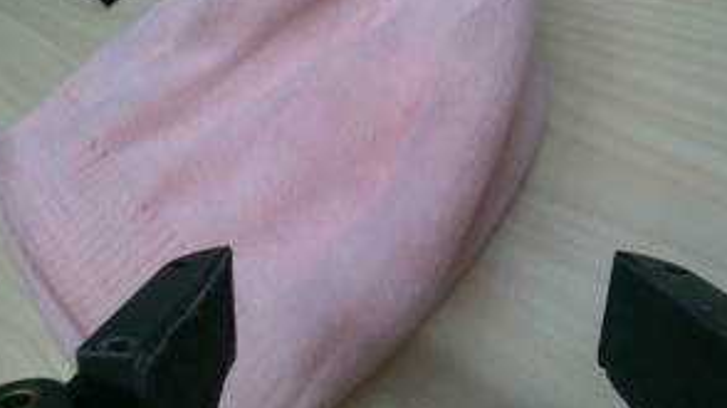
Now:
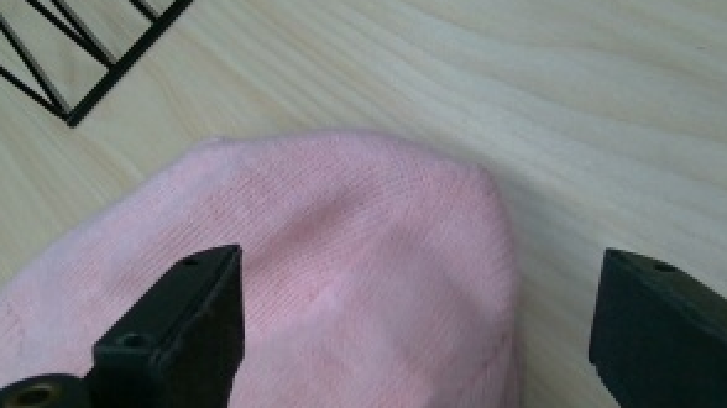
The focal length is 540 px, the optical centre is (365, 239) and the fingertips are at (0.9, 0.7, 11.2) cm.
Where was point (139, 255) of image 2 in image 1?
[211, 2]
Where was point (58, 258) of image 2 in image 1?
[120, 42]
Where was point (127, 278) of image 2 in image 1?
[199, 24]
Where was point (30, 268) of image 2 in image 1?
[90, 61]
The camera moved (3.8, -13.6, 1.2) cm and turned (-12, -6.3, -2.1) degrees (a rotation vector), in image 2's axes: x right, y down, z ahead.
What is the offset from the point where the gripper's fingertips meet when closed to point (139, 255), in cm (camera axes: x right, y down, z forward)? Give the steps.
Match in image 1: (211, 2)
Lens distortion: small
Corrected for the turn = (211, 2) rotated by (12, 6.3, 2.1) degrees = (270, -145)
Shift in y = -145 - 255 = -400 px
Pixels from centre = -145 - 239 = -384 px
Depth = (focal length × move down - pixels from centre × move ahead) / shift = (540 × (-13.6) - (-384) × 1.2) / (-400) = (-7344 - (-460.8)) / (-400) = -6883.2 / (-400) = 17.2 cm
Right of the camera = (x - centre x) × depth / focal length = (139 - 365) × 17.2 / 540 = -7.2 cm
Down from the camera = (y - centre y) × depth / focal length = (255 - 239) × 17.2 / 540 = 0.5 cm
From the fingertips = (right, down, depth) - fingertips = (-7.2, 0.5, 17.2) - (0.9, 0.7, 11.2) = (-8.1, -0.2, 6.0) cm
Between the fingers? no
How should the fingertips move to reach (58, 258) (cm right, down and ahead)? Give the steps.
Match in image 1: (120, 42)
Lens distortion: small
Corrected for the turn = (120, 42) rotated by (12, 6.3, 2.1) degrees = (177, -95)
Shift in y = -95 - 258 = -353 px
Pixels from centre = -95 - 239 = -334 px
Depth = (focal length × move down - pixels from centre × move ahead) / shift = (540 × (-13.6) - (-334) × 1.2) / (-353) = (-7344 - (-400.8)) / (-353) = -6943.2 / (-353) = 19.7 cm
Right of the camera = (x - centre x) × depth / focal length = (58 - 365) × 19.7 / 540 = -11.2 cm
Down from the camera = (y - centre y) × depth / focal length = (258 - 239) × 19.7 / 540 = 0.7 cm
From the fingertips = (right, down, depth) - fingertips = (-11.2, 0.7, 19.7) - (0.9, 0.7, 11.2) = (-12.1, 0.0, 8.5) cm
Between the fingers? no
